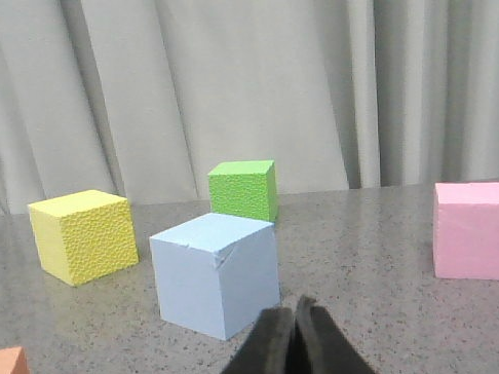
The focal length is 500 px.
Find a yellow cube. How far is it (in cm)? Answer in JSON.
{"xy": [82, 235], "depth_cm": 40.9}
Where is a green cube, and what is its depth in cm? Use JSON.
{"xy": [242, 189], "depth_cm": 50.7}
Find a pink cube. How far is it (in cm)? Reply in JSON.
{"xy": [481, 230], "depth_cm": 36.6}
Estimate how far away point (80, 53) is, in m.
0.60
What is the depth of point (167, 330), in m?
0.34
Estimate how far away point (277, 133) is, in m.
0.64
